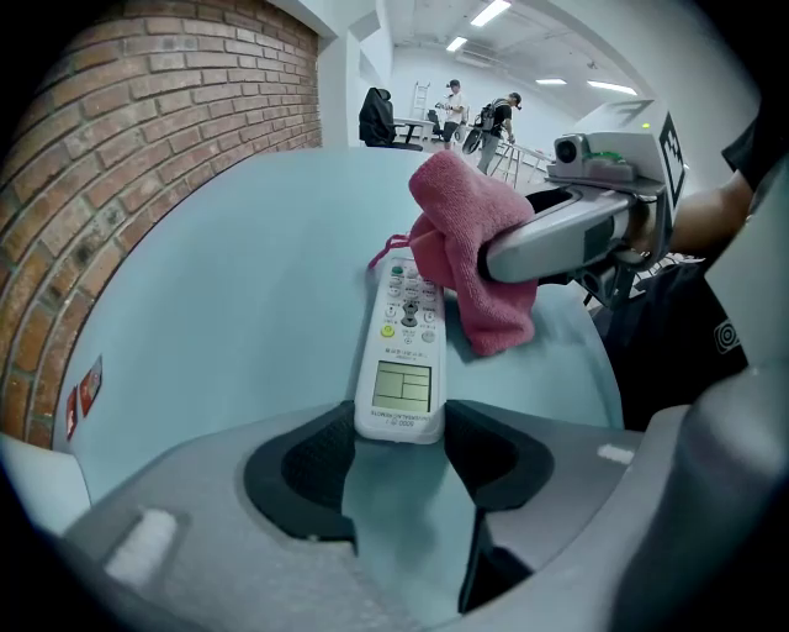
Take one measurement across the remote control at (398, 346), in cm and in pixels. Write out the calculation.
Real size: about 5.3 cm
Opposite edges: (365, 344), (445, 350)
Size in the image = sqrt((445 - 365)^2 + (350 - 344)^2) = 80 px
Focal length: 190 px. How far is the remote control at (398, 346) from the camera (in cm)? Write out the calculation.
Distance = focal length * real size / size in the image = 190 * 5.3 / 80 = 12.6 cm
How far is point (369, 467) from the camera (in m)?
0.084
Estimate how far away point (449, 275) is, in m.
0.108
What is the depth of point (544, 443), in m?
0.041
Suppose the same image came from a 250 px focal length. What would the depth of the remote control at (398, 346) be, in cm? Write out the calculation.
Distance = focal length * real size / size in the image = 250 * 5.3 / 80 = 16.6 cm
